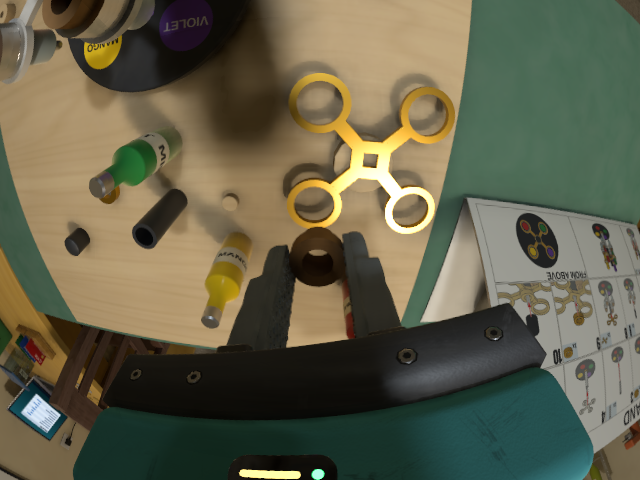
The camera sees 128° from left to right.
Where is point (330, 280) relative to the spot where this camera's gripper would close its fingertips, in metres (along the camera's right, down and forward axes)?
(0.006, 0.013, -0.005)

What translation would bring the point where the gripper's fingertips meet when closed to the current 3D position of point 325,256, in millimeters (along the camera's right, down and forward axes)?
(4, 1, 11)

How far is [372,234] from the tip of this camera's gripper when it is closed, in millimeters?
148

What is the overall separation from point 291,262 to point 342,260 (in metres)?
0.026

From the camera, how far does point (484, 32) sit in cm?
18.2

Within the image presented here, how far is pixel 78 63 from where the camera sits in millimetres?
164

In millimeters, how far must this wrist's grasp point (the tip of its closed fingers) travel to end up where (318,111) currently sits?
135

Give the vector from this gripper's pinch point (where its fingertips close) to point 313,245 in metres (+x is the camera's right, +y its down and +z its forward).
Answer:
(-0.002, -0.005, -0.014)

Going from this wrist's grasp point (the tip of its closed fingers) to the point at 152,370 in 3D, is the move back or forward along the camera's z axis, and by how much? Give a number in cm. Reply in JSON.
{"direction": "back", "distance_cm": 8.9}

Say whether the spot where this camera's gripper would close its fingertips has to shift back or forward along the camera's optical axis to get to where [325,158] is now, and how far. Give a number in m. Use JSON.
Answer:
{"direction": "forward", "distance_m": 0.093}

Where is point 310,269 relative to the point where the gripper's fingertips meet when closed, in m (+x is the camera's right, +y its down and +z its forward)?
(-0.004, 0.008, -0.002)

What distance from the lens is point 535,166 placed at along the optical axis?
0.828ft

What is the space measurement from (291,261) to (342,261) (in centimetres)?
2.6

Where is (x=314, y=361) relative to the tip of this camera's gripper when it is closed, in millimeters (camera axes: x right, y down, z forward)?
(0, 19, -93)

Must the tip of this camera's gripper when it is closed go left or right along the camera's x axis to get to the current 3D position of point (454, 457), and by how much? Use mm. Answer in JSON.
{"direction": "right", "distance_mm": 22}

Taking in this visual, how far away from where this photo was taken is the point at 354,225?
283mm

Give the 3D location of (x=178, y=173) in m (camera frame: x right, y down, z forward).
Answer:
(-0.137, -0.064, 0.248)

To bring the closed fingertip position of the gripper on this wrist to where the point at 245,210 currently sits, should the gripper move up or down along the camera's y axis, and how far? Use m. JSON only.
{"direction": "up", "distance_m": 0.037}

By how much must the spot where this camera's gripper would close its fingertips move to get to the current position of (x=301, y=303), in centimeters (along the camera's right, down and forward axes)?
(-2.1, 6.9, 18.9)

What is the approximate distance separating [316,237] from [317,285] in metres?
0.028
